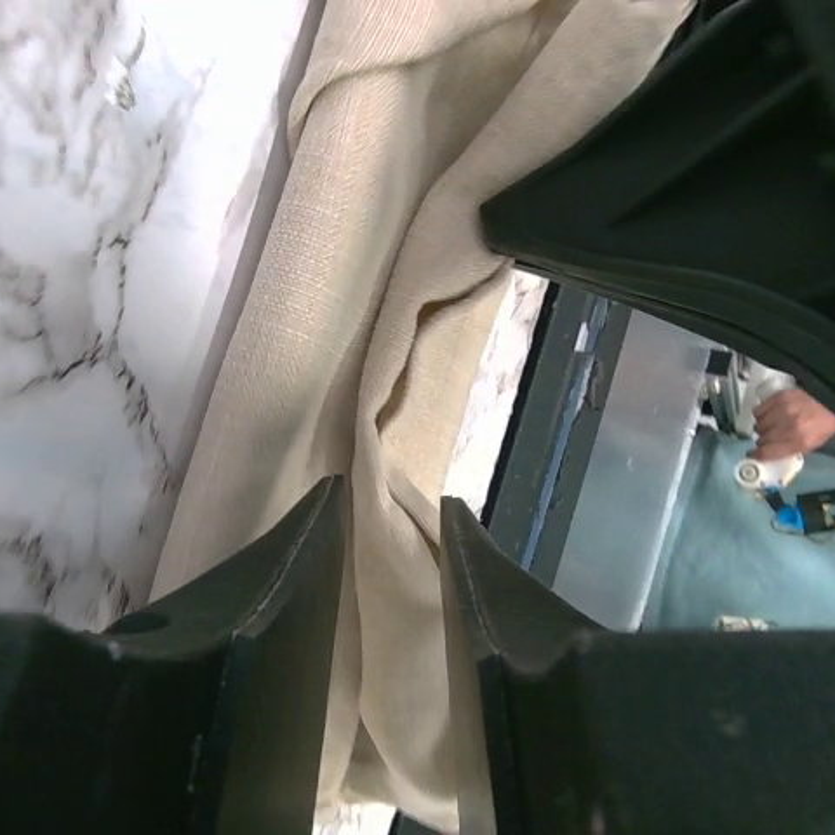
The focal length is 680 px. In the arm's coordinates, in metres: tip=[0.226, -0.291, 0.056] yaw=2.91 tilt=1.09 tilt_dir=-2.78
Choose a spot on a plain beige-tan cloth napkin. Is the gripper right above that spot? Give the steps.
Plain beige-tan cloth napkin: pixel (430, 103)
Where the gripper would land: (295, 482)
Error right in the image ≈ 0.055 m
Error up in the image ≈ 0.086 m
Image right, in the arm's axes = (cos(yaw), sin(yaw)) = (cos(2.91), sin(2.91)) = (-0.973, 0.230)
Image up, in the arm's axes = (-sin(yaw), cos(yaw)) = (-0.230, -0.973)
Move = error right * image right + error up * image up = 0.055 * (-0.973, 0.230) + 0.086 * (-0.230, -0.973) = (-0.073, -0.071) m
Target = tip + move = (0.226, -0.291) + (-0.073, -0.071) = (0.153, -0.362) m
Distance to move = sqrt((-0.073)^2 + (-0.071)^2) = 0.102 m
Lined up (within 0.02 m)? 0.102 >= 0.02, so no
